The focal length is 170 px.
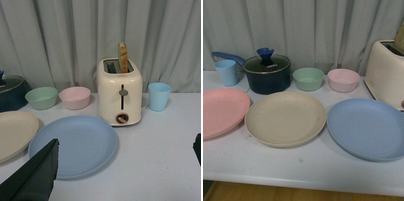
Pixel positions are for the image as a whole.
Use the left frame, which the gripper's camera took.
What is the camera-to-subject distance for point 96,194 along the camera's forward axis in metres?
0.34

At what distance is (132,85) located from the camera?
44.9cm

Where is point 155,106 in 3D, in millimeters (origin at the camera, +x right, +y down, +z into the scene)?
(194, 21, 580)

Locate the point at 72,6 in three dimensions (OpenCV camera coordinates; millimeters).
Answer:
(-85, -292, 523)

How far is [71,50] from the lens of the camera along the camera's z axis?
1.996 ft

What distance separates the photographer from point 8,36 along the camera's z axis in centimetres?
60.8

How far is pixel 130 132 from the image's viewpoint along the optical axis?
498 millimetres

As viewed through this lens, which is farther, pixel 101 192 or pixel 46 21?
pixel 46 21

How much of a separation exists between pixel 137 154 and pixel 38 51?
493 mm

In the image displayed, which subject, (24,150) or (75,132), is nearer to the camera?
(24,150)

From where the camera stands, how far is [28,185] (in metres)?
0.07

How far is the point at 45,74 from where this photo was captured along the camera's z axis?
2.212 feet

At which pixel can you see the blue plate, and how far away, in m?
(74,144), 0.457 m

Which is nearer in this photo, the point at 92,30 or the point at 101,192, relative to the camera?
the point at 101,192

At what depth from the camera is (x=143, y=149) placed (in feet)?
1.43

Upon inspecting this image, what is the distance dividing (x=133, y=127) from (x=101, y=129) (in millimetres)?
102

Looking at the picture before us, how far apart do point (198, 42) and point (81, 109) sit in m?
0.48

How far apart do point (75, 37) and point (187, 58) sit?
0.41 meters
